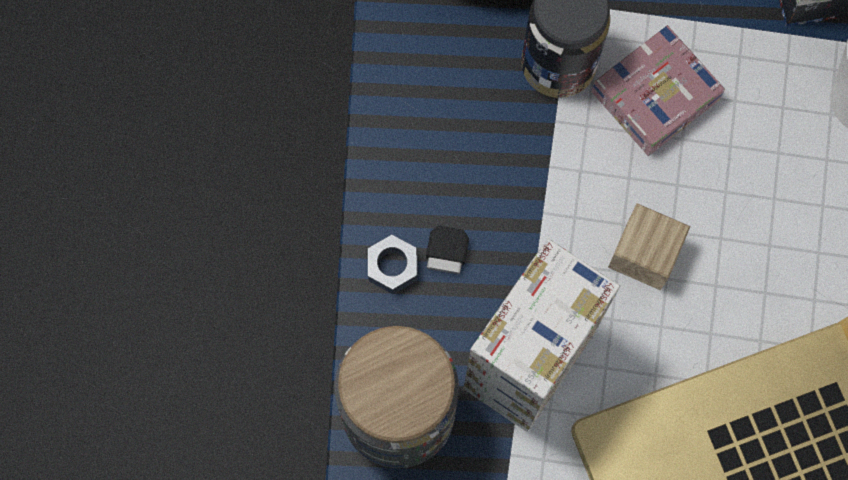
The distance between the lens and the jar at pixel x=564, y=44 is one hundred twenty-two centimetres.
The distance between the camera and the point at x=698, y=68 comes out to one hundred thirty-one centimetres.
In camera coordinates, the box at pixel x=538, y=334 has a depth of one hundred eleven centimetres.
The estimated depth of the point at x=806, y=469 from the camera is one hundred twenty-four centimetres.
